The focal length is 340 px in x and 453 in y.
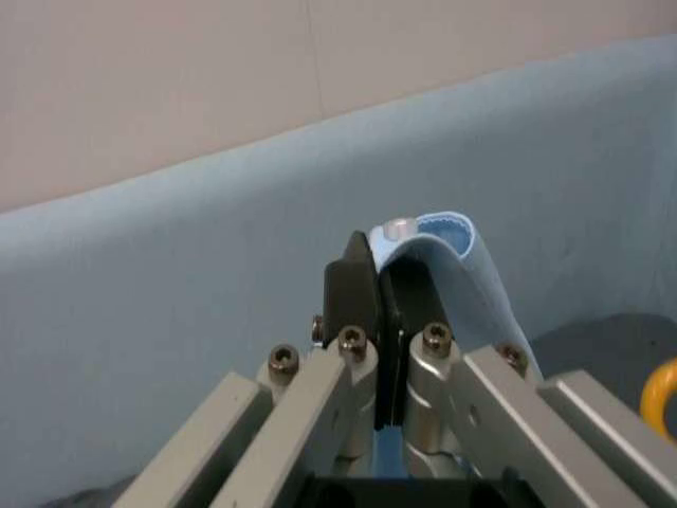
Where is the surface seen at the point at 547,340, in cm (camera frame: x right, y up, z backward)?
(40.1, -12.0, -64.7)

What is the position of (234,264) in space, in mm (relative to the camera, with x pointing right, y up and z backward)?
(-153, -9, -518)

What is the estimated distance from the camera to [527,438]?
62 mm

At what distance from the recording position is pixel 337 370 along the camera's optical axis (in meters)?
0.08

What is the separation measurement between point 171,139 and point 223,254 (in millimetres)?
188

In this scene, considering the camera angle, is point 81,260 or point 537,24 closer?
point 81,260

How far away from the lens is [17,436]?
21.25 inches

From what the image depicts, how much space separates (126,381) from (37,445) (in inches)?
6.57

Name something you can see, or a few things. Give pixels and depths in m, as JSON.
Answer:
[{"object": "shirt", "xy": [465, 265], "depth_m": 0.121}]

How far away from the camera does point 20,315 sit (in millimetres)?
492

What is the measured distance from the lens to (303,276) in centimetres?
53.9

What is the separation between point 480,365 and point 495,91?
0.57 meters

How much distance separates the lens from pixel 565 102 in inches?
21.21

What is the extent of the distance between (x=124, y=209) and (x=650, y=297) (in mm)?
916

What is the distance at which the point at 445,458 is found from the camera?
95mm

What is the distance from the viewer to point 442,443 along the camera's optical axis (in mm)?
93
